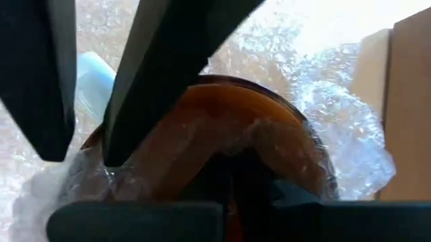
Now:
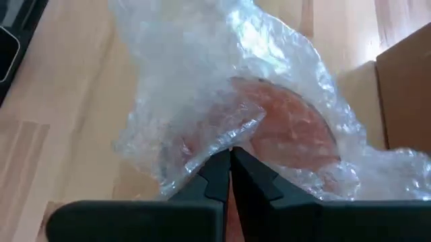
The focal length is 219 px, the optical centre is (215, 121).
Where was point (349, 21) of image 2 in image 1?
out of view
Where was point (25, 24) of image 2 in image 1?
out of view
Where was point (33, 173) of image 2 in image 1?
out of view
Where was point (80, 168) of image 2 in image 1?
out of view
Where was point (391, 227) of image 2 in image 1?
on the gripper
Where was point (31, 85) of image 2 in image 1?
out of view
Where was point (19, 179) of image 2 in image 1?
out of view
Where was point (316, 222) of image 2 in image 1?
on the gripper
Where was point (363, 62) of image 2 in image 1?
[417, 11]
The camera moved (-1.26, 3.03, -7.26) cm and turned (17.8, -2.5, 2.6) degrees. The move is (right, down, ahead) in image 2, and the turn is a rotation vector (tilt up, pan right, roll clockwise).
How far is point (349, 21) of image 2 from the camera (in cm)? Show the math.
Match in image 1: out of view, so can't triangulate
Depth by eye: about 26.0 cm
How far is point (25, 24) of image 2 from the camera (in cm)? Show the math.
Match in image 1: out of view, so can't triangulate
Depth by eye: about 19.8 cm
